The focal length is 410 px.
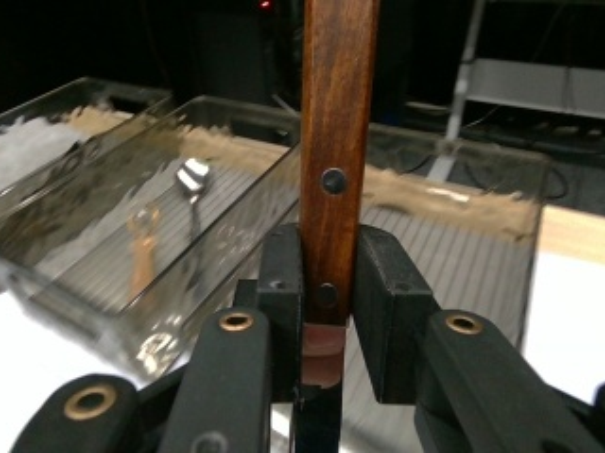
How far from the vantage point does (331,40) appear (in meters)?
0.08

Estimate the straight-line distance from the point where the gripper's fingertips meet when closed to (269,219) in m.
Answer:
0.24

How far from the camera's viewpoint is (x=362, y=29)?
0.08 meters

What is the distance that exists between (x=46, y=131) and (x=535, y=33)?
170.5 centimetres

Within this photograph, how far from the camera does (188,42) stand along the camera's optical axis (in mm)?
1404

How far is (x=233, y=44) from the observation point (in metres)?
1.37

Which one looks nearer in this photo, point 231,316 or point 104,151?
point 231,316

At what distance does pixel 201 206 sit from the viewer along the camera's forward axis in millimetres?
413

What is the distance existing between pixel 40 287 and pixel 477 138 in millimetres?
1851

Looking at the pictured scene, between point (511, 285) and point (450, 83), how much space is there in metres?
1.81

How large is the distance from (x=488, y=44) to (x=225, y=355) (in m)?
1.89

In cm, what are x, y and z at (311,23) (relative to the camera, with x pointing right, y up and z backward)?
(0.2, 3.8, -7.7)

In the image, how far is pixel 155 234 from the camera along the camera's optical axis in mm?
384

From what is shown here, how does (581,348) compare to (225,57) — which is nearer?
(581,348)

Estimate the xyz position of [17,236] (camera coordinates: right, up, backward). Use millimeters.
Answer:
(-219, -8, -305)

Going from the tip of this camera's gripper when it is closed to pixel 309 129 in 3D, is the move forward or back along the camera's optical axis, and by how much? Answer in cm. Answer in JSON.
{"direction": "back", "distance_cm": 2.9}

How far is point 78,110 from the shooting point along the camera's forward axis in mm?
516

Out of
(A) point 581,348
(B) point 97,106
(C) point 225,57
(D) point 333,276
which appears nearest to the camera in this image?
(D) point 333,276

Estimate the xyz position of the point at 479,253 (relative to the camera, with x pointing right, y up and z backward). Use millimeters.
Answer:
(146, -23, -347)

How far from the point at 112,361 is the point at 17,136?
334mm

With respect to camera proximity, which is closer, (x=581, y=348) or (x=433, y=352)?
(x=433, y=352)

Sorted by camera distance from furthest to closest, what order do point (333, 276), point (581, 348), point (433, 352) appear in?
point (581, 348) → point (333, 276) → point (433, 352)

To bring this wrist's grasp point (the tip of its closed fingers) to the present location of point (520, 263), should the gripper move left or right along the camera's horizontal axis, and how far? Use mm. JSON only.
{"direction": "right", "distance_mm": 155}

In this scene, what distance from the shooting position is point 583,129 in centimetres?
178.0

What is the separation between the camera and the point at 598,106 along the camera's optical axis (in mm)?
1442

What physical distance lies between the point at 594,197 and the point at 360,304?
5.683 feet

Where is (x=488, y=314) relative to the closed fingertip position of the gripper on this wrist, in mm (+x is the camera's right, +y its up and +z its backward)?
(129, -57, -187)
